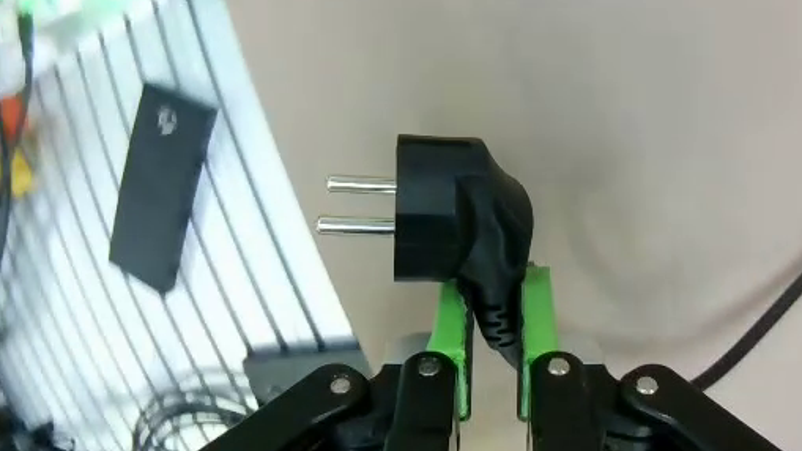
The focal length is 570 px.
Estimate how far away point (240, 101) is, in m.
0.366
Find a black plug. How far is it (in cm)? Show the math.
Position in the image: (460, 229)
Opposite edges: (418, 279), (496, 165)
Apparent size = sqrt((496 - 418)^2 + (279 - 165)^2) = 138 px
Physical size ≈ 3.1 cm
Distance from the camera = focal length * physical size / apparent size = 570 * 3.1 / 138 = 12.8 cm
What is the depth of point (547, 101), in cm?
20.3
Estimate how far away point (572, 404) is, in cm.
9.1
